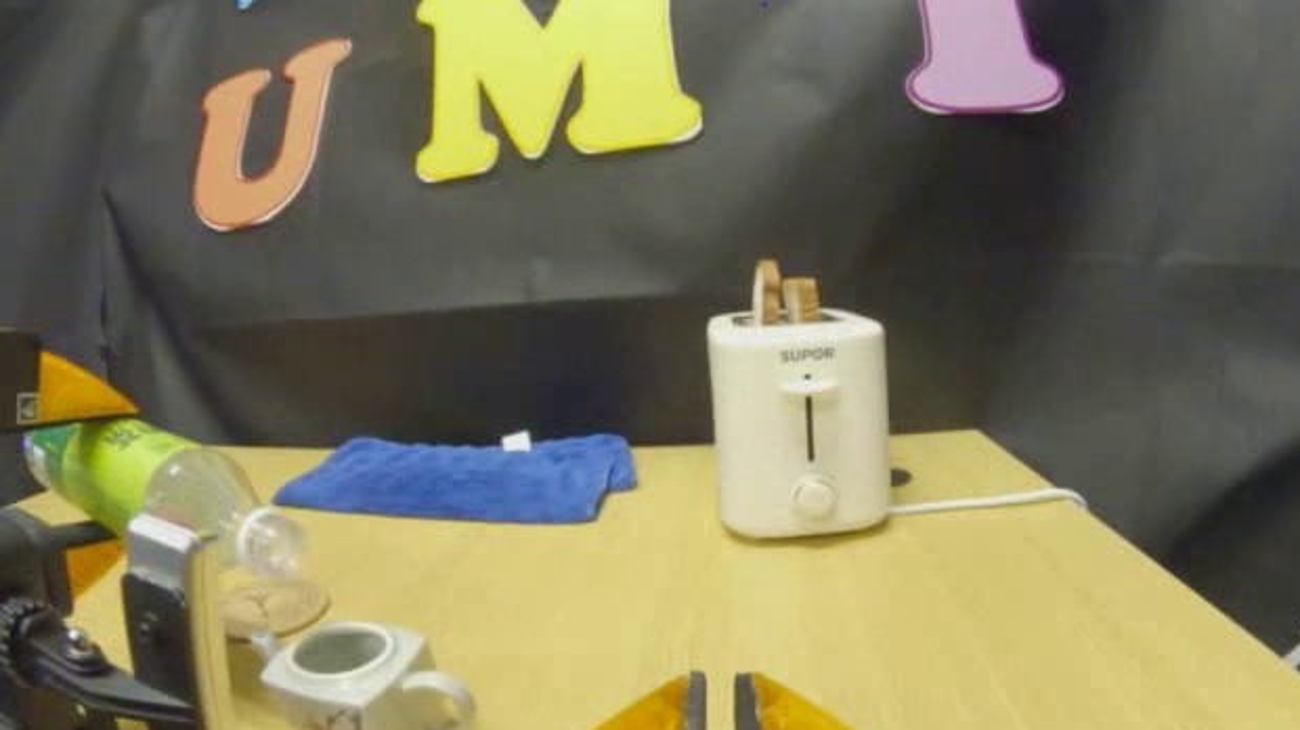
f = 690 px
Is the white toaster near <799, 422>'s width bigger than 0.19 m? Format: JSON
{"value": false}
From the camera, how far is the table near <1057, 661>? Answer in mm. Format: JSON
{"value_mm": 292}
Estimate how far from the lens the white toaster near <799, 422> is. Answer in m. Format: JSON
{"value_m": 0.471}
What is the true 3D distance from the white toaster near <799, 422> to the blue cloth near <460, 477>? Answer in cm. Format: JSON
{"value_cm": 35.6}
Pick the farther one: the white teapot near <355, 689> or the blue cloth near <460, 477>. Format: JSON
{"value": "blue cloth"}
